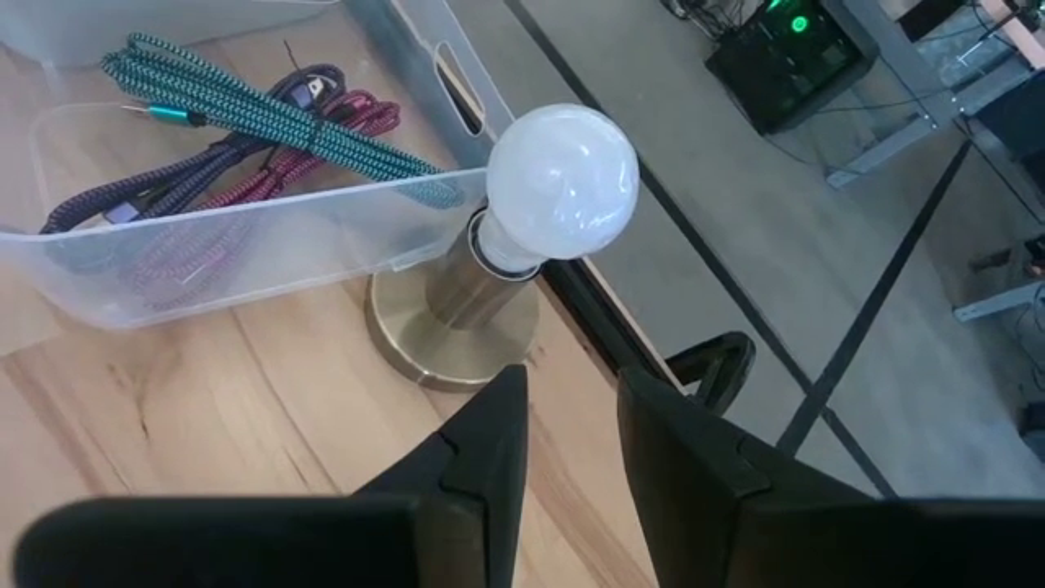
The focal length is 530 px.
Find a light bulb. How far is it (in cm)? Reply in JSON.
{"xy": [564, 162], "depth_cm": 18.9}
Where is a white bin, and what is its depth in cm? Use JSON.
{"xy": [346, 229], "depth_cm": 22.1}
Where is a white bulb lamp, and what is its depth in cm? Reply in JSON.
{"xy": [451, 309], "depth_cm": 27.2}
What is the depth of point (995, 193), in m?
3.823
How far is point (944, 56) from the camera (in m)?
2.418
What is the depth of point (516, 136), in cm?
19.8
